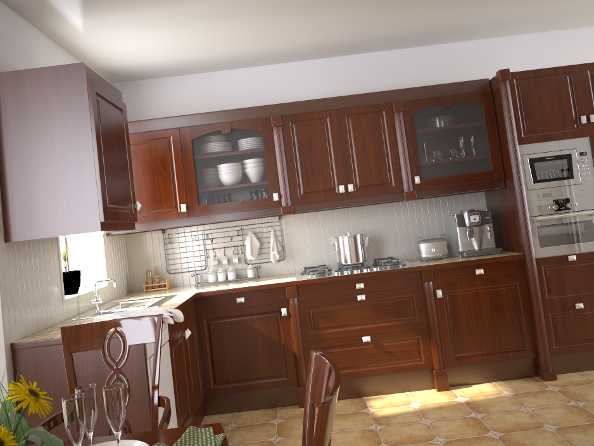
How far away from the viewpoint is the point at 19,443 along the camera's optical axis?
92cm

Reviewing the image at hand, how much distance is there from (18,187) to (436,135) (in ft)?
8.71

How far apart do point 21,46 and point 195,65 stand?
1.46m

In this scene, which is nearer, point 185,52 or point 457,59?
point 185,52

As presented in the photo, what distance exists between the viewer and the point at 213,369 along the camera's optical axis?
375 centimetres

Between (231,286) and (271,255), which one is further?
(271,255)

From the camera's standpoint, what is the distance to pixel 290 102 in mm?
3883

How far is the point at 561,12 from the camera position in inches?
155

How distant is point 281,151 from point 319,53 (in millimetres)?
912

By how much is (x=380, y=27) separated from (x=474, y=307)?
1979 mm

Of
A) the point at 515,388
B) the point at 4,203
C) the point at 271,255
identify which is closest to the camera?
the point at 4,203

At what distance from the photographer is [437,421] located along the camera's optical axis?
3.21 meters

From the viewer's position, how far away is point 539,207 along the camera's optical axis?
3.76 meters

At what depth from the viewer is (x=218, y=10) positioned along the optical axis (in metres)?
3.12

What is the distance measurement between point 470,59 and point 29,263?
136 inches

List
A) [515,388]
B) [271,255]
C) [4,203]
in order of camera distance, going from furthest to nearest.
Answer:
1. [271,255]
2. [515,388]
3. [4,203]

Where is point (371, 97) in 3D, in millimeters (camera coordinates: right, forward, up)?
(522, 3884, 876)

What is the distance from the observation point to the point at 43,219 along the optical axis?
2507mm

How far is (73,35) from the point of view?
3.23m

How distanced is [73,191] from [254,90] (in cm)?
214

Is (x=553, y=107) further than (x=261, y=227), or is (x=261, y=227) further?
(x=261, y=227)

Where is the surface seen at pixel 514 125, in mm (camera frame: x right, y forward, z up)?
(1436, 3690, 647)

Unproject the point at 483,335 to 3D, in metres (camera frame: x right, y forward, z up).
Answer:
(1.22, 3.75, -0.73)
